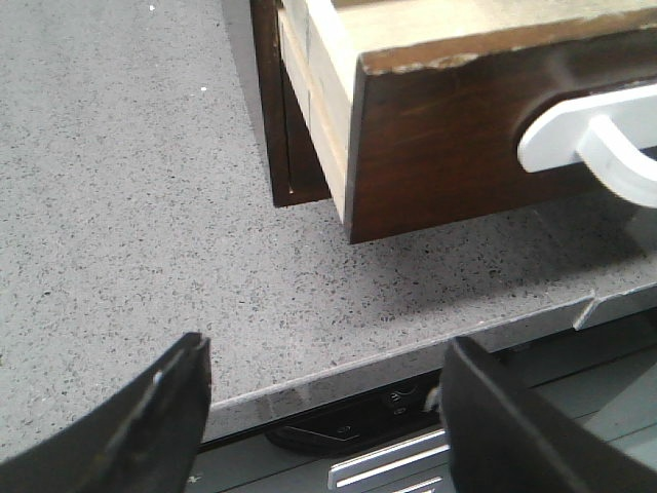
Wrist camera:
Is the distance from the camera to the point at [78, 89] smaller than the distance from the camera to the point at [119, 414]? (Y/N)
N
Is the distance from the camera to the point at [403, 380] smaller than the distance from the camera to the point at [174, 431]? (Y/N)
N
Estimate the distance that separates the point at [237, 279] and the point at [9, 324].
The segment joining the point at [237, 279] and the point at [9, 324] has a length of 130 mm.
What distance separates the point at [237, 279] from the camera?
The camera sees the point at [237, 279] at a depth of 314 mm.
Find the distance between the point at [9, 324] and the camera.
The image puts the point at [9, 324] at a depth of 294 mm.
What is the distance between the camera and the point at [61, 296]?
The point at [61, 296] has a depth from the camera of 305 mm.
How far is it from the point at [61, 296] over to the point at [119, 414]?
The direct distance between the point at [61, 296] and the point at [119, 414] works out to 262 mm.
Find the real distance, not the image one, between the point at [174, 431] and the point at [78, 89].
As the crow flies, the point at [174, 431] to the point at [78, 89] is 418 mm.
